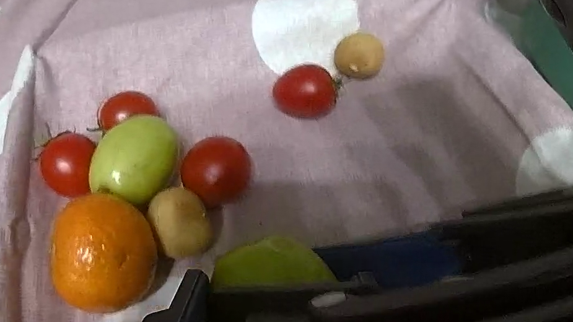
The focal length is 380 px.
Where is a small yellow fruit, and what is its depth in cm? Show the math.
Location: (358, 57)
Endpoints: (336, 48), (383, 63)
Span in the image = sqrt((383 - 336)^2 + (63 - 48)^2) = 49 px
Actual span ≈ 2.8 cm
Distance from the camera = focal length * actual span / span in the image = 380 * 2.8 / 49 = 21.7 cm
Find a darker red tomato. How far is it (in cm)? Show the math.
Location: (217, 166)
Endpoints: (193, 146), (241, 194)
Span in the image = sqrt((241 - 193)^2 + (194 - 146)^2) = 68 px
Actual span ≈ 2.7 cm
Distance from the camera = focal length * actual span / span in the image = 380 * 2.7 / 68 = 15.1 cm
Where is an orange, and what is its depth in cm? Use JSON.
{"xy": [103, 248], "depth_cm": 11.0}
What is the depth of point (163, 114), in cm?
19.2
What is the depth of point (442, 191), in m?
0.169
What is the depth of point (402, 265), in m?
0.114
